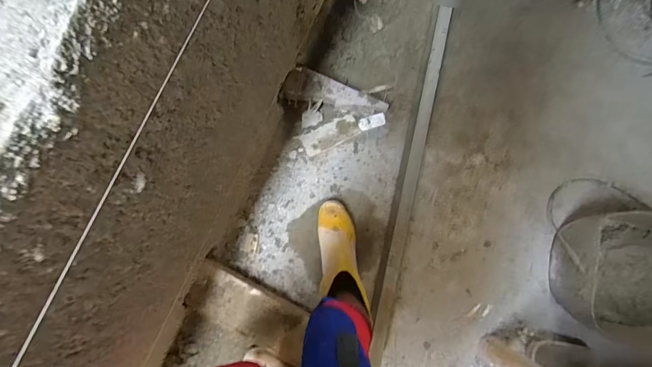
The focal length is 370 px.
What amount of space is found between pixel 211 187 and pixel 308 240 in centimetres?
43.8

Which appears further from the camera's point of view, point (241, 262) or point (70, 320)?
point (241, 262)

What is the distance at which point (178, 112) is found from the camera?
0.480 metres

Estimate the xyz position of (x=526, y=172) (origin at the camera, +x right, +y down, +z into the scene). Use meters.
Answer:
(0.644, -0.036, 1.175)

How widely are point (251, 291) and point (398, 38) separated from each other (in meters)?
0.912

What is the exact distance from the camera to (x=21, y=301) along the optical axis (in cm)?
34.4

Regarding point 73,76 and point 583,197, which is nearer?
point 73,76

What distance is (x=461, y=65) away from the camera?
1.192 metres

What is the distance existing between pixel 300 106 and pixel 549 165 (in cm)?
82.5

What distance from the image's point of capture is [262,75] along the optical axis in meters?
0.759

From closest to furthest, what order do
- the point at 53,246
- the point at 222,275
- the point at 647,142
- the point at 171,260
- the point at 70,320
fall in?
the point at 53,246, the point at 70,320, the point at 171,260, the point at 222,275, the point at 647,142

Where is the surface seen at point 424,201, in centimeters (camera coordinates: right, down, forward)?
(30.9, 5.8, 114.9)

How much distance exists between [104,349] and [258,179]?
610 millimetres

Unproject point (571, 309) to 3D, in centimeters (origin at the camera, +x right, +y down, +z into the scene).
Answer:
(72.2, 37.0, 107.9)

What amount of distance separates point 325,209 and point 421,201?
1.027ft

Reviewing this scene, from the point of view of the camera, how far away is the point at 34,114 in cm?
27.0

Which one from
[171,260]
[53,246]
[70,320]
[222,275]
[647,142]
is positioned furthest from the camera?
[647,142]

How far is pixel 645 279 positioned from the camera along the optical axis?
1.046m

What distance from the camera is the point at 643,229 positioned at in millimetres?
1049

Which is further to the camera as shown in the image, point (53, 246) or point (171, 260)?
point (171, 260)

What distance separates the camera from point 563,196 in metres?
1.161

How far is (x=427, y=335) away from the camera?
1101 mm

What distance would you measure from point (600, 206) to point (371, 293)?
775mm
